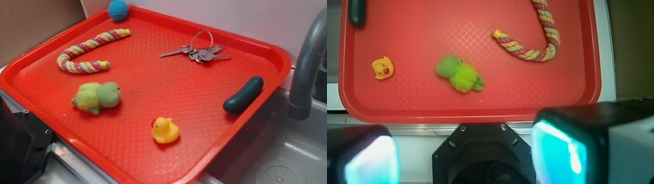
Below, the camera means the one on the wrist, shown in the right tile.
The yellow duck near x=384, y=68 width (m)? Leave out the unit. 0.029
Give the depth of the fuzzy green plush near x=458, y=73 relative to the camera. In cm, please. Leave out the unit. 26.5
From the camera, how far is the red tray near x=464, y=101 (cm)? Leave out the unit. 28.2
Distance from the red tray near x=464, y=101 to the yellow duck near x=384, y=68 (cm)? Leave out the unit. 13.0
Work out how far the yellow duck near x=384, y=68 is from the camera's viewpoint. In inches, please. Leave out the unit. 10.9
